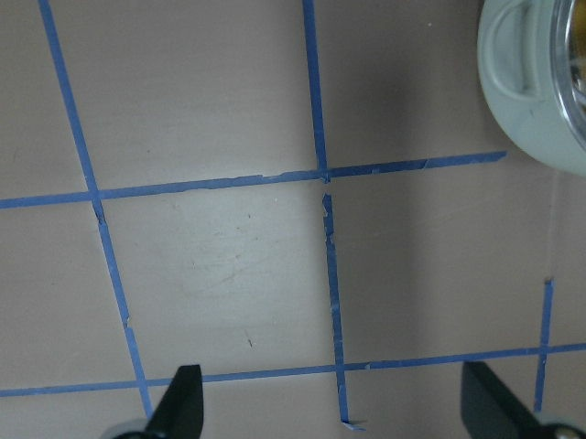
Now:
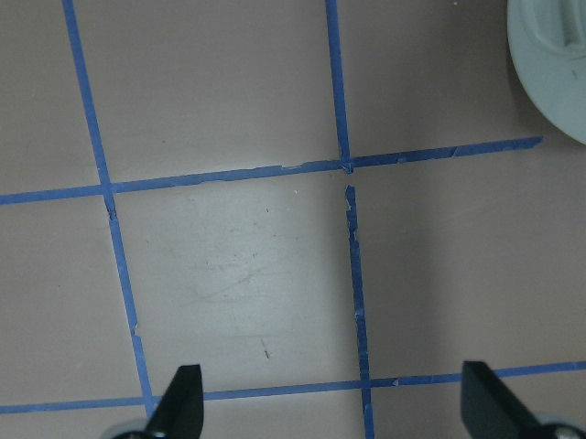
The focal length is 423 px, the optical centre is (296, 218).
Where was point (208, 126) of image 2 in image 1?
[191, 137]
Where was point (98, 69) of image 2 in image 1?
[81, 80]
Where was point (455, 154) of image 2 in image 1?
[426, 166]
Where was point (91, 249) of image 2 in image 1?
[82, 251]
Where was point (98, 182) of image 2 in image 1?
[86, 189]
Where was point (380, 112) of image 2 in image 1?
[356, 126]
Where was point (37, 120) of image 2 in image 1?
[23, 129]
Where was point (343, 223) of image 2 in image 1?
[321, 228]
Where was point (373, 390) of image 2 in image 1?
[346, 372]
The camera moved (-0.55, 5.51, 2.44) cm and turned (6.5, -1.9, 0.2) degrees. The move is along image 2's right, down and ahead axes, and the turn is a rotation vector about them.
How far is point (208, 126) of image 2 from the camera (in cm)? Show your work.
In image 1: (191, 137)
Lens distortion: small
Without the rotation = (191, 137) rotated by (-6.5, 1.9, -0.2) degrees = (207, 187)
Disparity in y = 187 − 126 = 61 px
Pixels from centre = 187 − 218 = -31 px
Depth = (focal length × move down − pixels from centre × move ahead) / disparity = (423 × 5.51 − (-31) × 2.44) / 61 = (2330.73 − (-75.64)) / 61 = 2406.37 / 61 = 39.4 cm
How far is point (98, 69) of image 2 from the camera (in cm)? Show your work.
In image 1: (81, 80)
Lens distortion: small
Without the rotation = (81, 80) rotated by (-6.5, 1.9, -0.2) degrees = (104, 134)
Disparity in y = 134 − 69 = 65 px
Pixels from centre = 134 − 218 = -84 px
Depth = (focal length × move down − pixels from centre × move ahead) / disparity = (423 × 5.51 − (-84) × 2.44) / 65 = (2330.73 − (-204.96)) / 65 = 2535.69 / 65 = 39.0 cm
